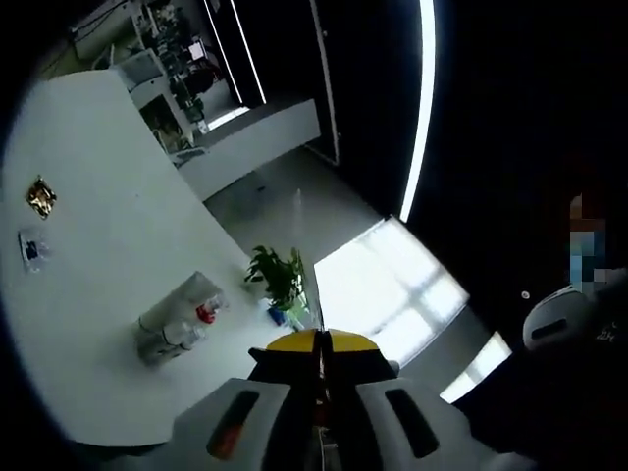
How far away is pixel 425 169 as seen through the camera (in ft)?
7.35

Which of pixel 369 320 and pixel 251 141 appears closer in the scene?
pixel 369 320

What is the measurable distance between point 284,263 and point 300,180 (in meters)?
2.87

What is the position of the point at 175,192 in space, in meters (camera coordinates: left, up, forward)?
(0.653, 0.192, 0.772)

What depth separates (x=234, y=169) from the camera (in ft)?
9.64

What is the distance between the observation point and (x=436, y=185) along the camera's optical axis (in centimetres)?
222.5

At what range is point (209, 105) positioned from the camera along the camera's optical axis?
4.39 m

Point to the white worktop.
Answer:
(88,255)

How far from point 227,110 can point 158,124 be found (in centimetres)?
323.3

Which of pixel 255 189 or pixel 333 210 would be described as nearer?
pixel 333 210

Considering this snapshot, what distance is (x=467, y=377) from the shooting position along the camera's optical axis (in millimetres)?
1613

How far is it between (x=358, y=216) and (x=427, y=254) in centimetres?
121.9

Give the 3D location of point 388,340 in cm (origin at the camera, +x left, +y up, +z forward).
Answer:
(-84.9, -127.1, 217.1)

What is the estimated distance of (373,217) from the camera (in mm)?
3168

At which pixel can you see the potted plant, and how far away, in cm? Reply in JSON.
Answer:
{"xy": [278, 278], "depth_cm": 109.6}

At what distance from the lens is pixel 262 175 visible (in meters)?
3.98

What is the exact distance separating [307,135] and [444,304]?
3346mm

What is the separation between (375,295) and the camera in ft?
8.21

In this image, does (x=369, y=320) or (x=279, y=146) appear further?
(x=279, y=146)
